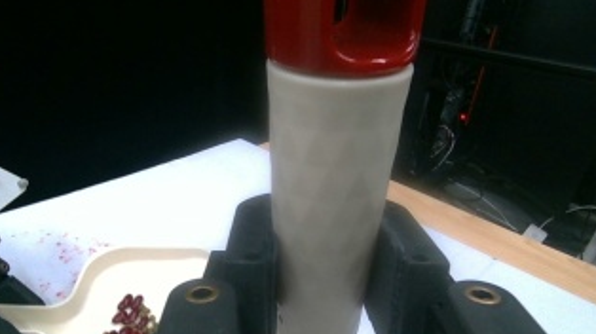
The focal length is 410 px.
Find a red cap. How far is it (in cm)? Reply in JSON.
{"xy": [361, 44], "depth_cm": 6.5}
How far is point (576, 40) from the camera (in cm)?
139.9
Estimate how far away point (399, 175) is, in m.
1.666
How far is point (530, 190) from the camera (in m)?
1.640
